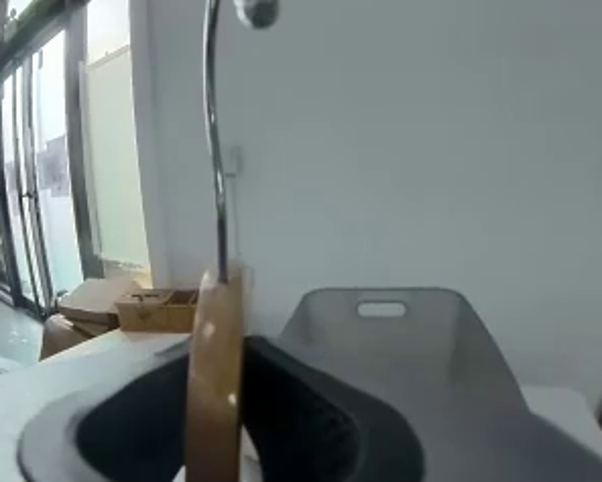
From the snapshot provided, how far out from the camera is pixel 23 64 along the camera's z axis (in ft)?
5.418

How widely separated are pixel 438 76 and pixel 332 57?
26.3cm

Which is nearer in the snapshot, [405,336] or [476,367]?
[476,367]

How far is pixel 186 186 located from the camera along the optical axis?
3.100 feet

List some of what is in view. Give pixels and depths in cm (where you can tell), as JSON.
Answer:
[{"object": "container", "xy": [442, 348], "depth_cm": 52.8}, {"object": "metal hook", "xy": [210, 53]}]

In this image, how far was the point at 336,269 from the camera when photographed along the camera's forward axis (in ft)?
2.767

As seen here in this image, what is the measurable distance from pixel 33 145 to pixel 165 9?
1.914 metres

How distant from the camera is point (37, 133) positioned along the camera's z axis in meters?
1.726

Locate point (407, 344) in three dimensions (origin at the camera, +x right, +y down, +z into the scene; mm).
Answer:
(192, 185, 553)

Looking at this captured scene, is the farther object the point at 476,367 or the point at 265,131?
the point at 265,131

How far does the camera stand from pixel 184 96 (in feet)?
2.848

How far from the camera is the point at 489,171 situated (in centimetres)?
67.1

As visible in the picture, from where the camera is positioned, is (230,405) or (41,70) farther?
(41,70)

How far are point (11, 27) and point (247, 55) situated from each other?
2817 millimetres

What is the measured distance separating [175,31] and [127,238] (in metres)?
1.195

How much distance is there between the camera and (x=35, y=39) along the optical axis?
1542mm

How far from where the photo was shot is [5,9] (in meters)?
1.687

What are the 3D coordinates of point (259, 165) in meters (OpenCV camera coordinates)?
(-0.114, -0.212, 0.845)
